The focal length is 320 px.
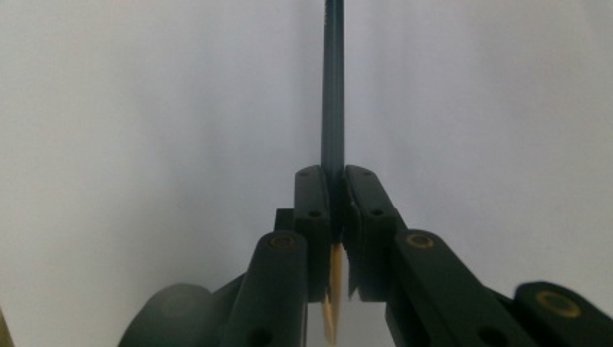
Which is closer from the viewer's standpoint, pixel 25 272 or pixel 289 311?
pixel 289 311

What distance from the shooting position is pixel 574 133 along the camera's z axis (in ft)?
0.452

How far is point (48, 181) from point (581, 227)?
0.249 meters

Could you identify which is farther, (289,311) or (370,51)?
(370,51)

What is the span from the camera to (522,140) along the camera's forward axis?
13.9 centimetres

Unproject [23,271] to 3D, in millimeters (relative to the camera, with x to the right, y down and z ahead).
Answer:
(-139, 48, 154)

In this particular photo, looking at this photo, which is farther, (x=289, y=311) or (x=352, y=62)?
(x=352, y=62)

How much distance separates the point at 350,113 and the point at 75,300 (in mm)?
160

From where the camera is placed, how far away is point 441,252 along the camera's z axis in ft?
0.215

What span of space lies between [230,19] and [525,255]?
17.2 centimetres

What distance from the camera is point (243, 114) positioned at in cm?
14.6

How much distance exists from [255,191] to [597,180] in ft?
0.502

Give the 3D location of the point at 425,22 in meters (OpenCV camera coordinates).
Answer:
(0.054, -0.067, 0.140)

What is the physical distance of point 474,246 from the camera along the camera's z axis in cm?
14.2

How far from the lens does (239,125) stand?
14.6 centimetres

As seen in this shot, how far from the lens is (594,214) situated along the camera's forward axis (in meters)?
0.138

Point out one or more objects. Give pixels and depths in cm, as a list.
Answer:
- dark pencil [333, 87]: 8.8 cm

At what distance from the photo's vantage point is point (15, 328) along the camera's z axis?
6.09 inches
